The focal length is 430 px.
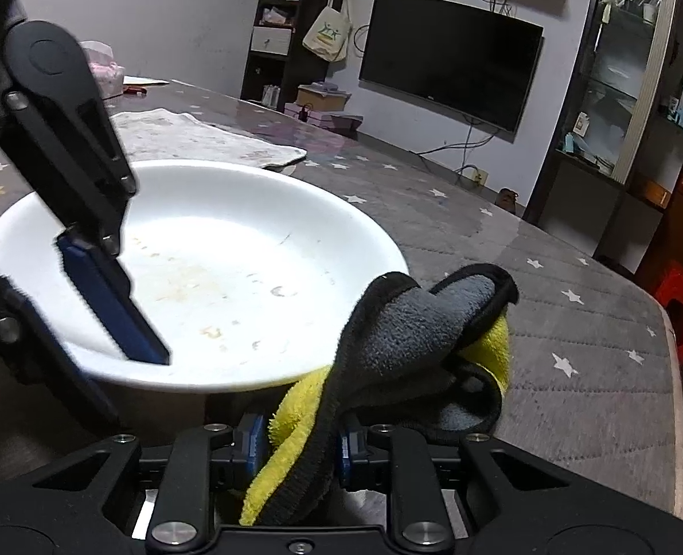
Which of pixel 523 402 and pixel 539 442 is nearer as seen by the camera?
pixel 539 442

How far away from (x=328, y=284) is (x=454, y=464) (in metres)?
0.168

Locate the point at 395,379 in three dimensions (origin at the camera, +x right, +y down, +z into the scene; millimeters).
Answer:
(18, 32, 135)

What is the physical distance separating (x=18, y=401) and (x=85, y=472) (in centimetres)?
10.8

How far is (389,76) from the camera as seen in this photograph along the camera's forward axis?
2.386 m

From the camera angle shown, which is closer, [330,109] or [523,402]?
[523,402]

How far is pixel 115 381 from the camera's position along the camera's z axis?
116 millimetres

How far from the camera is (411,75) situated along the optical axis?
2300mm

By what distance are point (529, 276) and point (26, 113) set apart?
40.0cm

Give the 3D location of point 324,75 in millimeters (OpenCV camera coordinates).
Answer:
(-91, -1356, 2661)

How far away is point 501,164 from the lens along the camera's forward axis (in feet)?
7.192

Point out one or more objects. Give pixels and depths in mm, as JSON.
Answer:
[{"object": "cloth", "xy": [421, 336], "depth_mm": 139}]

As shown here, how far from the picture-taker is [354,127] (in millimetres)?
2641

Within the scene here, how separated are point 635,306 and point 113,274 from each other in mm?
502

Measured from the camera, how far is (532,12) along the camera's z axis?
179.8cm

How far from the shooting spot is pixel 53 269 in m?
0.195

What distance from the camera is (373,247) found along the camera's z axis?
0.791ft
